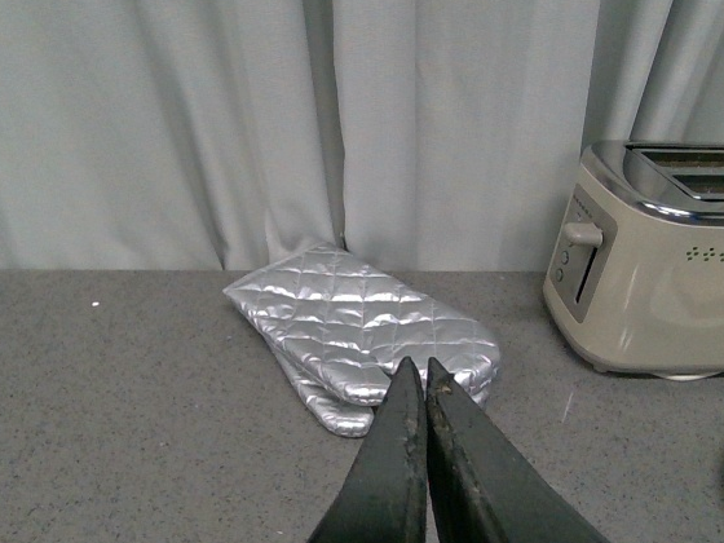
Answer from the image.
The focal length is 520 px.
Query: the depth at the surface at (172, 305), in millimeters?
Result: The camera is separated from the surface at (172, 305) by 581 mm.
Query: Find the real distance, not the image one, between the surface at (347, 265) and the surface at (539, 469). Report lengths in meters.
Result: A straight line from the surface at (347, 265) to the surface at (539, 469) would be 0.288 m long.
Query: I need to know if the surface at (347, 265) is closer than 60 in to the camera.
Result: yep
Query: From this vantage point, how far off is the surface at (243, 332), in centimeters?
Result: The surface at (243, 332) is at a depth of 54.4 cm.
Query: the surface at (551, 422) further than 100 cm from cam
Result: nope
